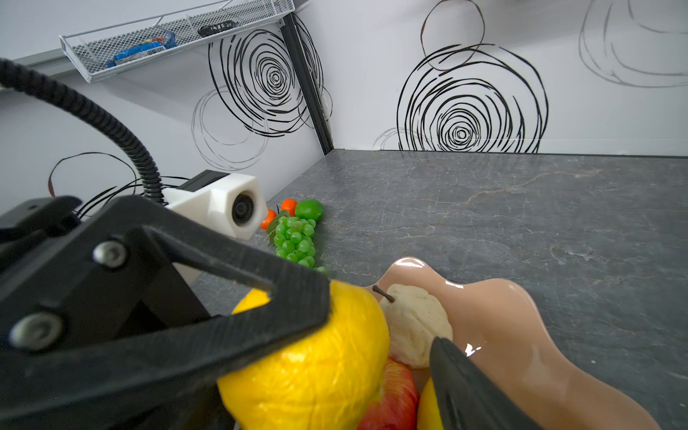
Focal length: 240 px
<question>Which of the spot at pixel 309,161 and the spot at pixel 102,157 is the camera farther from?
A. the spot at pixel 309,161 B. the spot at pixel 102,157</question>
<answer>A. the spot at pixel 309,161</answer>
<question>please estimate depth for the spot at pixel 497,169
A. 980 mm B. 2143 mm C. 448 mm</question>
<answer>C. 448 mm</answer>
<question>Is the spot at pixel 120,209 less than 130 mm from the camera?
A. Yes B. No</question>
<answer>A. Yes</answer>
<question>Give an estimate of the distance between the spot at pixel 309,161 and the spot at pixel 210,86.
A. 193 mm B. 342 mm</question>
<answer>B. 342 mm</answer>
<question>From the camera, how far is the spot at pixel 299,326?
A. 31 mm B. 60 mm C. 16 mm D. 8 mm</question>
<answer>B. 60 mm</answer>
